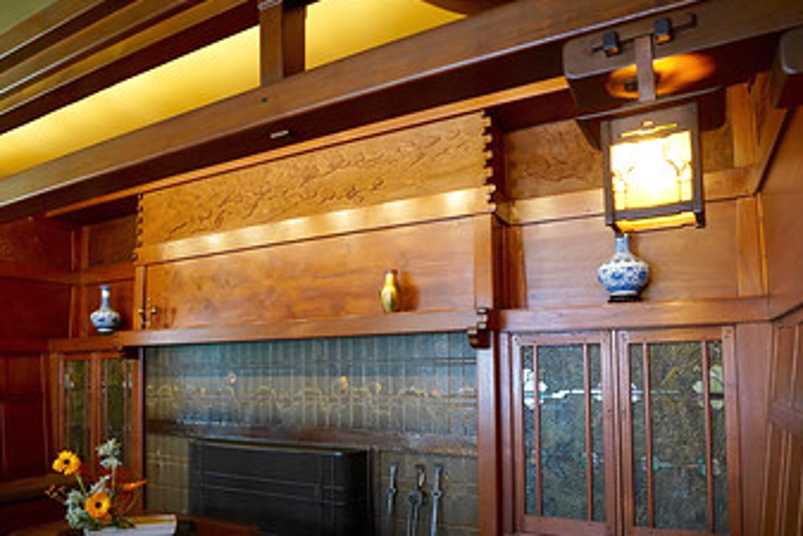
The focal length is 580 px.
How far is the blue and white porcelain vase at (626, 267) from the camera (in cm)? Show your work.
Edges: (623, 233), (623, 302)
Actual size ≈ 34.1 cm
Apparent size = 302 − 233 = 69 px
Distance = focal length × actual size ÷ apparent size = 580 × 34.1 ÷ 69 = 286.6 cm
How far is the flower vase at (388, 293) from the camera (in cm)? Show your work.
Edges: (390, 269), (389, 313)
Actual size ≈ 25.1 cm
Apparent size = √((390 − 389)² + (313 − 269)²) = 44 px
Distance = focal length × actual size ÷ apparent size = 580 × 25.1 ÷ 44 = 330.9 cm
